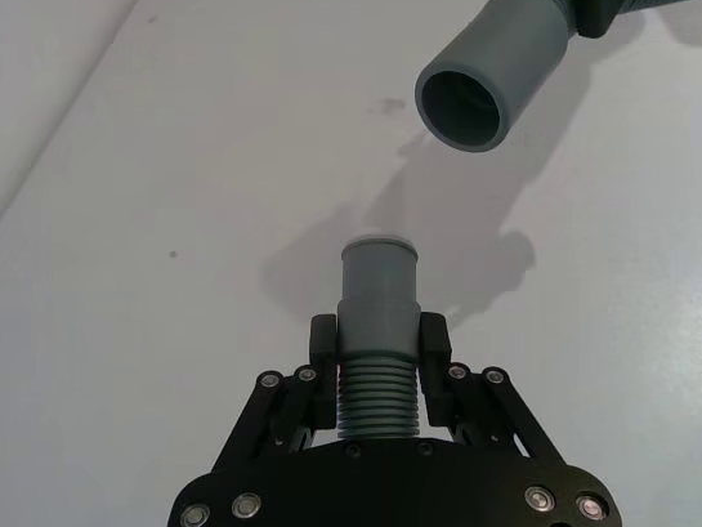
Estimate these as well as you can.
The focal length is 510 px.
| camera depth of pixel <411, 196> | 0.35 m. |
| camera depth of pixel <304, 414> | 0.14 m. |
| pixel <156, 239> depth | 0.39 m. |
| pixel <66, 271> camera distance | 0.40 m. |
